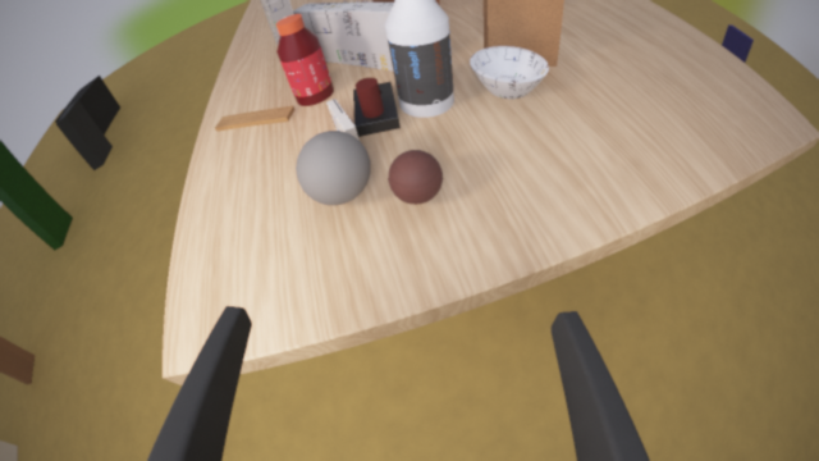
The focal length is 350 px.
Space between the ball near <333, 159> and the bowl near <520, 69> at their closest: 149 millimeters
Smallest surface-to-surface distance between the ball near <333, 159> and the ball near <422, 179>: 15 millimeters
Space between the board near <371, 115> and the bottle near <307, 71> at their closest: 37 millimeters
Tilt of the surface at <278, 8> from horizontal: 90 deg
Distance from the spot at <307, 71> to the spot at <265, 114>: 80 millimeters
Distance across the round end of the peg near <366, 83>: 22 millimeters
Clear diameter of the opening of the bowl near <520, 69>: 76 millimeters
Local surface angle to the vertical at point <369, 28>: 0 deg
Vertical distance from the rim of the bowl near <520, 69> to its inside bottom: 29 millimeters
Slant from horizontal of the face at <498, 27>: 90 deg
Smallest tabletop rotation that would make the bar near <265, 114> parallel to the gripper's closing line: 7 deg
